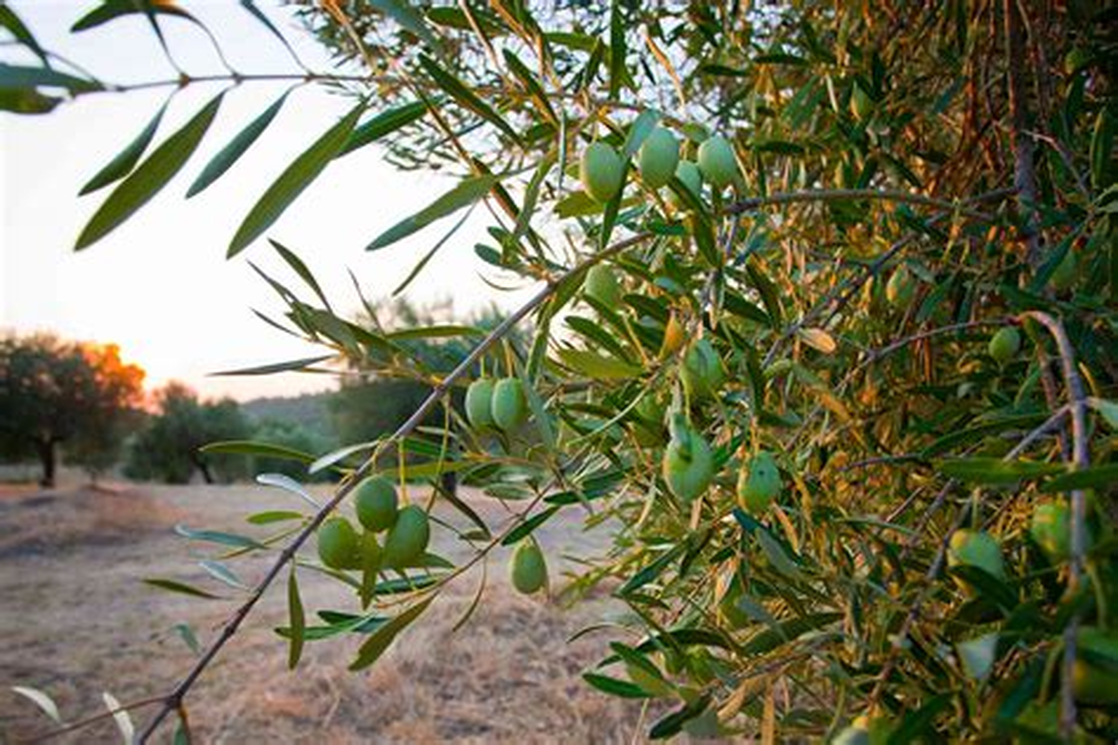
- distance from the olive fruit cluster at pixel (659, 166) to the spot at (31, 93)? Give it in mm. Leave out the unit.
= 183
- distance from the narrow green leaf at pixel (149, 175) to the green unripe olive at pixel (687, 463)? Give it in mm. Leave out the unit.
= 184
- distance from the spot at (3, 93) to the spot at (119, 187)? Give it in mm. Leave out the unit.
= 39
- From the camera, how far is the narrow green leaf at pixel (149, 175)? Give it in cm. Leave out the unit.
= 30.8
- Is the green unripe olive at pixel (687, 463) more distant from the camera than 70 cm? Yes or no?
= no
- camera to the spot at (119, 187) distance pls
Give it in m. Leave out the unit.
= 0.305
